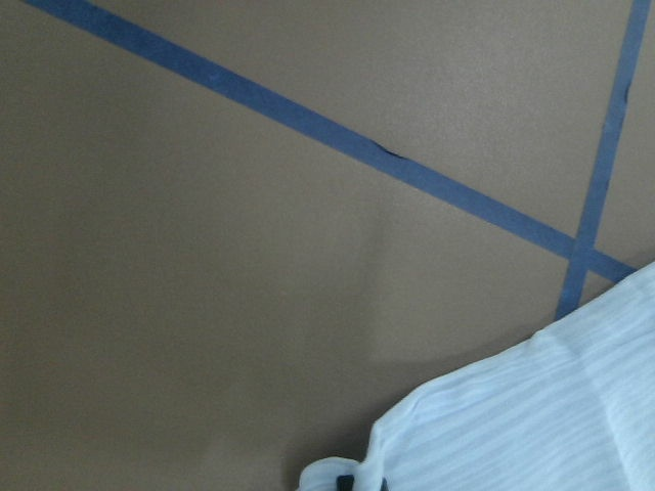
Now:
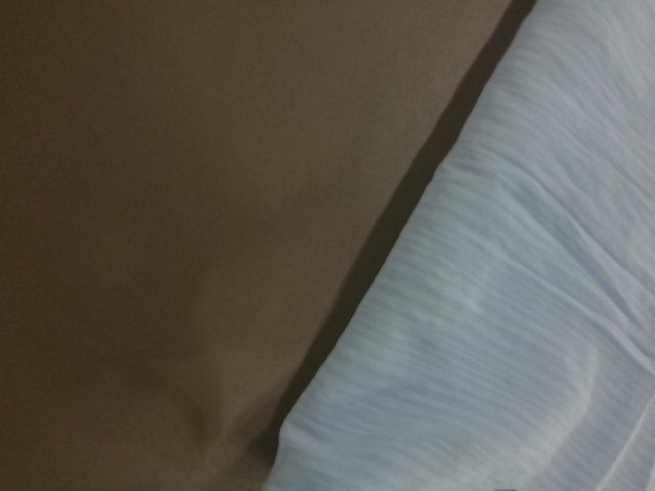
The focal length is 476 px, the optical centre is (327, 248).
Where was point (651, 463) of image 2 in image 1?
out of view
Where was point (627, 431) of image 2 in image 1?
out of view
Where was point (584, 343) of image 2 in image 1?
out of view
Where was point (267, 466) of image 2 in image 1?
out of view
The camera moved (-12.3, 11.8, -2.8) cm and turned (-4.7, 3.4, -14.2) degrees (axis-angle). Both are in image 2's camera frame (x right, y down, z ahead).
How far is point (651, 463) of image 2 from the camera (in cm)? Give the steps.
Same point in image 1: out of view, so can't triangulate
Estimated depth: about 22.2 cm
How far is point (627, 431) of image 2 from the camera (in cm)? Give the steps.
Same point in image 1: out of view, so can't triangulate
Estimated depth: about 21.5 cm
